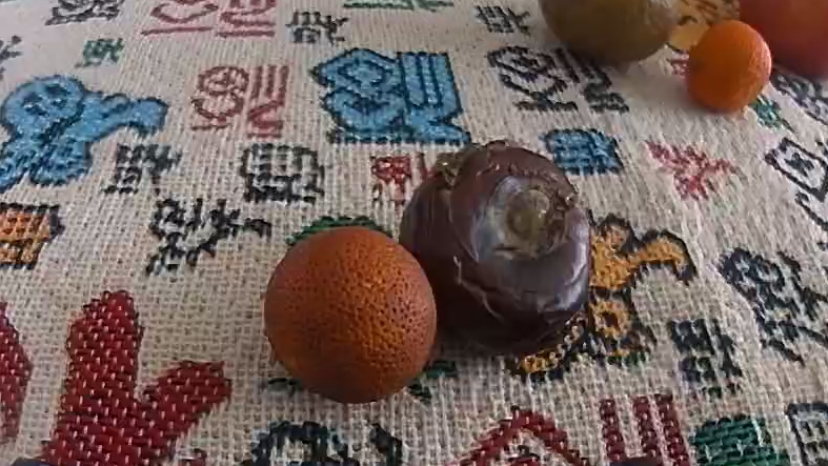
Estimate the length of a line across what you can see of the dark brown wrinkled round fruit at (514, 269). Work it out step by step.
Actual size ≈ 4.2 cm
Edges: (458, 152), (549, 343)
Size in the image = √((549 - 458)² + (343 - 152)²) = 212 px
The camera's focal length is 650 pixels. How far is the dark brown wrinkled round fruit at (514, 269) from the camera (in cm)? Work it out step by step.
Distance from the camera = focal length · actual size / size in the image = 650 · 4.2 / 212 = 12.9 cm
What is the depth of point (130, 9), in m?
0.23
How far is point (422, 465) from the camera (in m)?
0.12
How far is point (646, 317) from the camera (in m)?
0.14
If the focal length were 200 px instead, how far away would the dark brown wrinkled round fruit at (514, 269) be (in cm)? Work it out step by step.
Distance from the camera = focal length · actual size / size in the image = 200 · 4.2 / 212 = 4.0 cm
